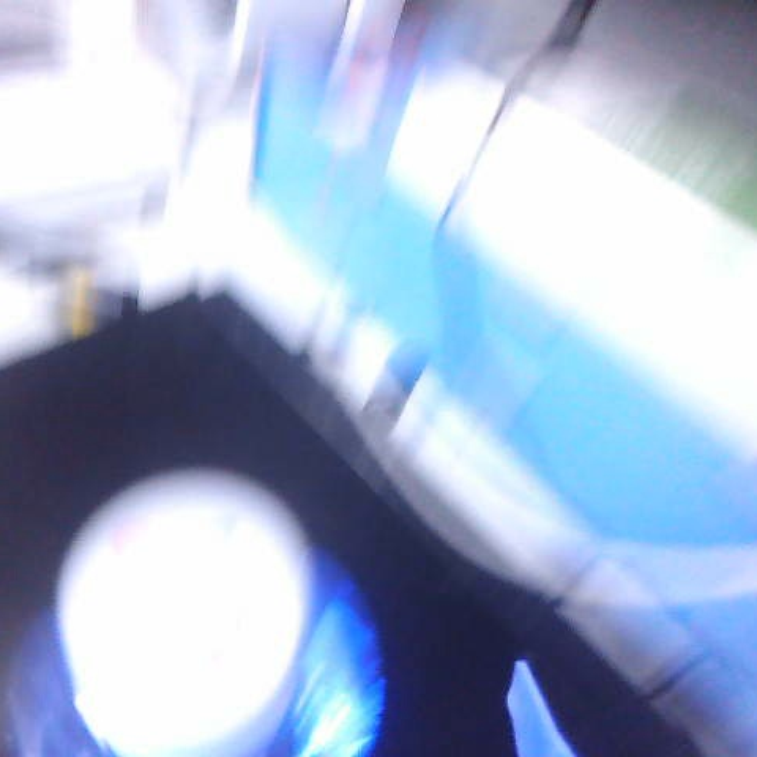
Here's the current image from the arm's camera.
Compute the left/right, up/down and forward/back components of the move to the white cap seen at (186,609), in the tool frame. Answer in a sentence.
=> The gripper should go 1.7 in left, 5.7 in down and 5.2 in forward.
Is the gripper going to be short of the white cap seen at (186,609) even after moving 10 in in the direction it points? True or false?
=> false
